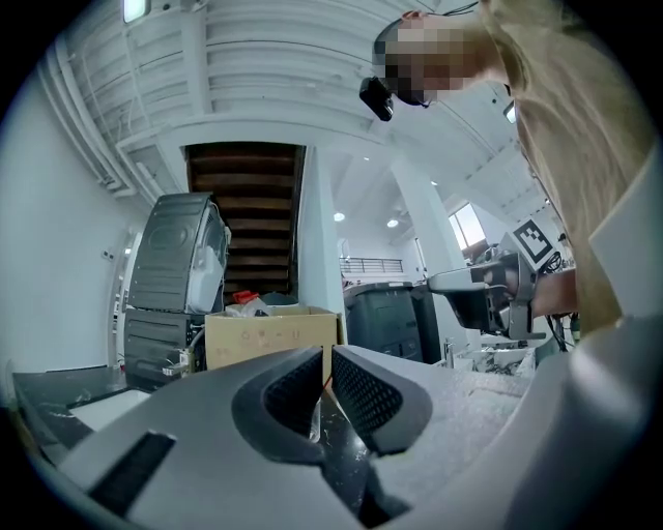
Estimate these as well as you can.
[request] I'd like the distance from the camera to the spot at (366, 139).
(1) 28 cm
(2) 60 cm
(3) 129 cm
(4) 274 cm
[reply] (3) 129 cm
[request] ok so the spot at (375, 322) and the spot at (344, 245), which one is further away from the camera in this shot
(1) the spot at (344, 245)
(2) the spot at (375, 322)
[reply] (1) the spot at (344, 245)
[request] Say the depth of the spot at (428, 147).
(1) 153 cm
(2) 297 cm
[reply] (1) 153 cm
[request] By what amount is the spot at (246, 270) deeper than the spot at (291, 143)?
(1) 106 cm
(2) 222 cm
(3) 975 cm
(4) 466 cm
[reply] (1) 106 cm
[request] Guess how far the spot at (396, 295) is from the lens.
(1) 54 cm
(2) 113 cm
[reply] (2) 113 cm
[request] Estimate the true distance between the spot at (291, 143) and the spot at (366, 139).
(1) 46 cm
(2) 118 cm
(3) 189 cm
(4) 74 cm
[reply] (4) 74 cm
